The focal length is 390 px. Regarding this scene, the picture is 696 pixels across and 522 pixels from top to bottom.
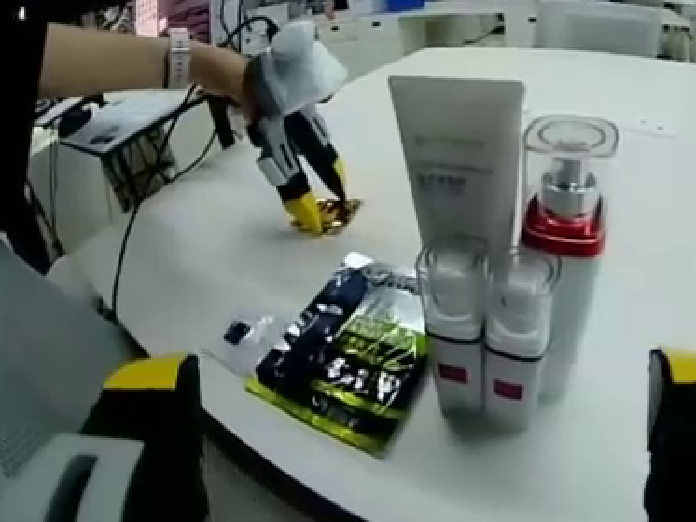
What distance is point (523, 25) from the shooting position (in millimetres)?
1864

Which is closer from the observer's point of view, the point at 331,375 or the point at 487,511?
the point at 487,511

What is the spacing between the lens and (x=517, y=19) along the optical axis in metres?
1.884

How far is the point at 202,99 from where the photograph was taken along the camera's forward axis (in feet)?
1.940

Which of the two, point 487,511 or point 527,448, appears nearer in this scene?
point 487,511

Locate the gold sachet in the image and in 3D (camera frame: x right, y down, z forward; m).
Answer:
(336,219), at (-0.012, -0.045, 0.422)

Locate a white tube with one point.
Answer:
(456,170)

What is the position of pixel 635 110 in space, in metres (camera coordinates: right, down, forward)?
(0.467, -0.233, 0.482)

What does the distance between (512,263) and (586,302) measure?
0.153ft

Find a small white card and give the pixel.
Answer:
[234,330]

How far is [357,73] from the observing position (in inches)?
111.31

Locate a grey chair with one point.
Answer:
(2, 467)

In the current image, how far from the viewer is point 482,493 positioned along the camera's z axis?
0.180m

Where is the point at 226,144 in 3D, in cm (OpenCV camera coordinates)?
(-28.2, -24.9, 83.4)

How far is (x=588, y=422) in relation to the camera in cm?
18.9

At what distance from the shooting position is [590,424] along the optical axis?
18.7cm

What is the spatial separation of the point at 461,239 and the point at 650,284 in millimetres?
204

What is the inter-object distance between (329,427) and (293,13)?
12.951ft

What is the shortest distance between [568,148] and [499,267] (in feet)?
0.180

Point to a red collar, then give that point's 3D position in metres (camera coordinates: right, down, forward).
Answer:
[566, 239], at (0.085, -0.006, 0.138)

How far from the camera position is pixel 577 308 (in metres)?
0.156

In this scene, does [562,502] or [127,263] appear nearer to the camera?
[562,502]
